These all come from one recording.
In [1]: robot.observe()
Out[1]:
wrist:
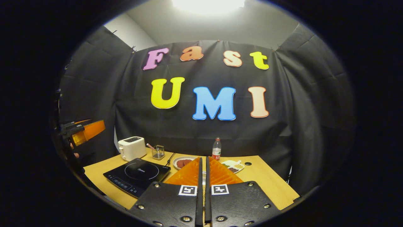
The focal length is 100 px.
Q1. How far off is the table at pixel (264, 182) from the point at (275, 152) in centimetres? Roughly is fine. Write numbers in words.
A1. Forty-four centimetres

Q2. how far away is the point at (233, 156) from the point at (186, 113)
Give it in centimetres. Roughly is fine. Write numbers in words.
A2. Fifty-eight centimetres

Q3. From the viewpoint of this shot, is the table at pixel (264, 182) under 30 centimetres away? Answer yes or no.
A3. No

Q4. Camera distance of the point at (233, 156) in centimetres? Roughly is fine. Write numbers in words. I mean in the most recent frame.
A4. Seventy-five centimetres

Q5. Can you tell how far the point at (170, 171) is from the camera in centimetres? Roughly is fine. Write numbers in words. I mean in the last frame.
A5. Fifty-two centimetres

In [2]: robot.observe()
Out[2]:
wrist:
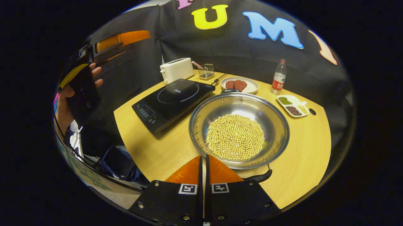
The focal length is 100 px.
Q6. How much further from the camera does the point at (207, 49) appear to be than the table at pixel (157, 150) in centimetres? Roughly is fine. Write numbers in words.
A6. Thirty-three centimetres

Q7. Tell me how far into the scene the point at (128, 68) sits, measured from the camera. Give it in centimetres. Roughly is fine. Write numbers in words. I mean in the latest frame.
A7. Eighty-one centimetres

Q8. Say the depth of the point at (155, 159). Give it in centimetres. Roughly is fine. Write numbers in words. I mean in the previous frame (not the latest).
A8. Sixty-four centimetres

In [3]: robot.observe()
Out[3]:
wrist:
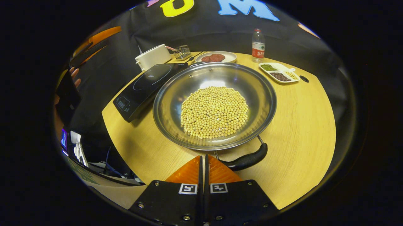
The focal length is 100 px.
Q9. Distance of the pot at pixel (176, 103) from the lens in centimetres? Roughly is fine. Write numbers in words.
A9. Twenty-seven centimetres

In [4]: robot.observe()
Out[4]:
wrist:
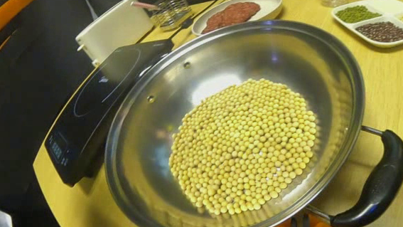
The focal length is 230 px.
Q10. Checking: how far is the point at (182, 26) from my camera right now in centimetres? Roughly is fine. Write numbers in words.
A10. Fifty-seven centimetres

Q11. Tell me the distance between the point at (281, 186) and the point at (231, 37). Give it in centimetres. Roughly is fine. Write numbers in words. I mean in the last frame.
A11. Twenty centimetres

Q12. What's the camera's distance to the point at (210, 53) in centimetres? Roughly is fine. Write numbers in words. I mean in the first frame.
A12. Eighty-three centimetres

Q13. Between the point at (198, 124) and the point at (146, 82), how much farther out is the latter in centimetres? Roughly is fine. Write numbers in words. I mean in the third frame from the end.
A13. Seventy-four centimetres

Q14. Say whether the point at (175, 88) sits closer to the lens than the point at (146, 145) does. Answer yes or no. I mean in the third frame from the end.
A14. No

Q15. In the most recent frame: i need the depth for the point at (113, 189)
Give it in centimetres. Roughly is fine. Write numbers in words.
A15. Twenty centimetres

